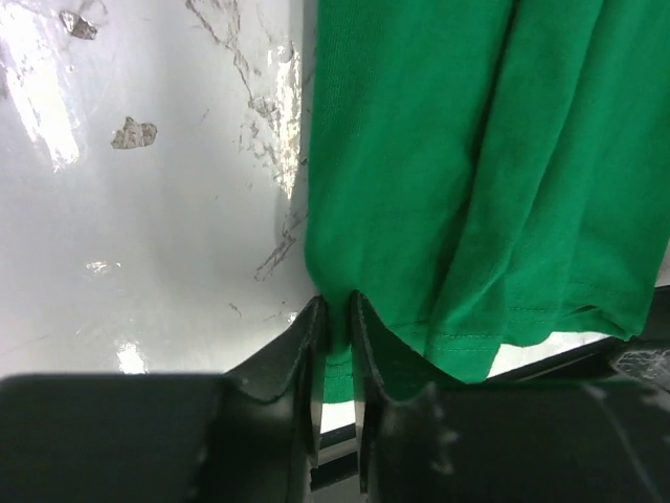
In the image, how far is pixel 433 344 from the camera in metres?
0.16

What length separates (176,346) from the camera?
0.14m

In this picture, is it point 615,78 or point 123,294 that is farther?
point 615,78

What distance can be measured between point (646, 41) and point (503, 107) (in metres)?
0.07

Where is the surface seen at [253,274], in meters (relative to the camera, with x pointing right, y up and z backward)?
(-0.029, -0.007, -0.135)

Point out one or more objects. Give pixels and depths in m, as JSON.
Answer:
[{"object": "green cloth", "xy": [440, 189], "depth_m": 0.143}]

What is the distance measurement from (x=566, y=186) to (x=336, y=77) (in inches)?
3.70

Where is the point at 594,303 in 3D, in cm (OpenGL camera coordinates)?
(12.5, -2.5, -20.0)

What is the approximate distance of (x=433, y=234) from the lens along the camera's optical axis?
0.15 metres

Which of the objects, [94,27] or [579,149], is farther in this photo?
[579,149]

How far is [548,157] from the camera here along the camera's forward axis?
0.445ft

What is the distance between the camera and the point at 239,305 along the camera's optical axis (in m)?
0.14

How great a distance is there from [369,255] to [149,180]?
0.07 meters

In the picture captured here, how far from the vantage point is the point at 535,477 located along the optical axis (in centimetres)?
2.9

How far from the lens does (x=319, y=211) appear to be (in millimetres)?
127

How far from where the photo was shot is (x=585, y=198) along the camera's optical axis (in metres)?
0.15

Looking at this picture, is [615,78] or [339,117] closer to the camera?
[339,117]

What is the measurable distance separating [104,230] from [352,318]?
0.07 meters
